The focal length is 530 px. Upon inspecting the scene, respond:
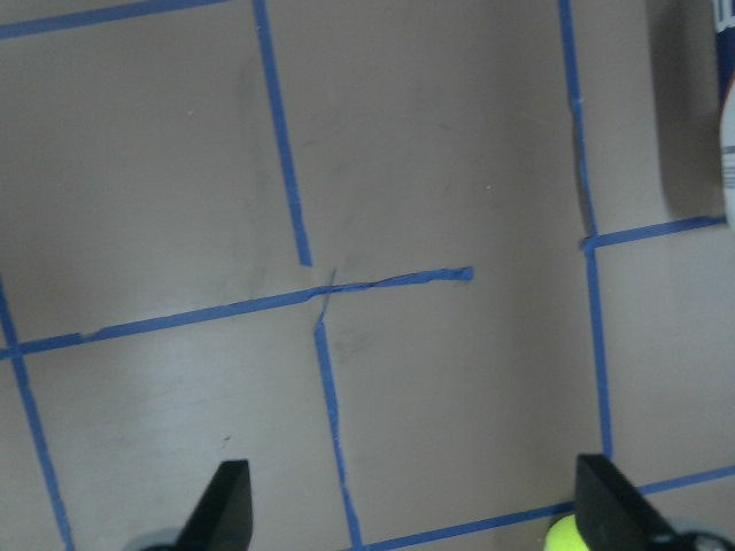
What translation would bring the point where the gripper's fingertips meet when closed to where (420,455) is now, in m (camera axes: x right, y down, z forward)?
(0.034, 0.099, 0.311)

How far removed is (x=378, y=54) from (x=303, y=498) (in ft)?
1.25

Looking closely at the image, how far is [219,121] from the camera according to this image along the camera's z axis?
0.42 m

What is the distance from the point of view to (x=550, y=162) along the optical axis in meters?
0.44

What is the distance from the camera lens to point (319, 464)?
0.47 metres

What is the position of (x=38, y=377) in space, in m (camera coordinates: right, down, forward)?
(-0.271, 0.082, 0.436)

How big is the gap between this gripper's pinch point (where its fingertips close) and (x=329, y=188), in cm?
30.4

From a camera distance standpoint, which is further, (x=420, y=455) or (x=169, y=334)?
(x=420, y=455)

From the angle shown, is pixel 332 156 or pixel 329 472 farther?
pixel 329 472

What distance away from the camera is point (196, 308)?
0.44 meters

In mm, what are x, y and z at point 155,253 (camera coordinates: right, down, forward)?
(-172, -20, 429)

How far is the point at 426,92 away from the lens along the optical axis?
1.397 feet

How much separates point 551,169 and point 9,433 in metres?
0.50

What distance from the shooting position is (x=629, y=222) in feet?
1.49

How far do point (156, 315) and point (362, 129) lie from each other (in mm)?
225

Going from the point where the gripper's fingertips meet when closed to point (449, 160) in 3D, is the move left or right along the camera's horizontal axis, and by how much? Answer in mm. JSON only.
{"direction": "right", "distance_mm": 54}

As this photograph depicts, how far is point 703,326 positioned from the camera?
47.3cm

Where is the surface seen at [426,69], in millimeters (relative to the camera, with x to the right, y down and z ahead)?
(46, -166, 423)

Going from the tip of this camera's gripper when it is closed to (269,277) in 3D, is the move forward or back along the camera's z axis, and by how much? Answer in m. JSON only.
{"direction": "forward", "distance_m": 0.278}

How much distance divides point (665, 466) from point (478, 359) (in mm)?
209

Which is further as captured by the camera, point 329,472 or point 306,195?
point 329,472

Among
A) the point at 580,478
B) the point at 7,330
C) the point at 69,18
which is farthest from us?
the point at 7,330

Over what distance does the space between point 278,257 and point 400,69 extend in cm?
17.9

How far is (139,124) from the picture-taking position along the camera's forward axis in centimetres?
41.3

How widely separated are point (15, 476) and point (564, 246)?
19.82 inches

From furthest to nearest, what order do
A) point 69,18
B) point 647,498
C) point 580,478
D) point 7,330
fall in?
point 647,498 > point 7,330 > point 69,18 > point 580,478

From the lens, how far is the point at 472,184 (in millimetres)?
439
